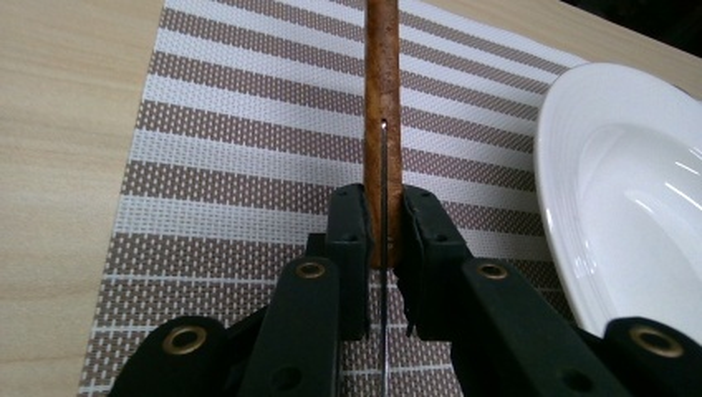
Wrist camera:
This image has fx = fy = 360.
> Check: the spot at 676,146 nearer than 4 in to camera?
no
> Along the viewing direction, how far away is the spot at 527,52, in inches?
8.9 in
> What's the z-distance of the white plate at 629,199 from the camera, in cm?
17.9 cm
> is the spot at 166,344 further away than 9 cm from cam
no
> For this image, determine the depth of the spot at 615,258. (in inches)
6.2 in
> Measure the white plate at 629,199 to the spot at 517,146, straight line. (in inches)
2.5 in
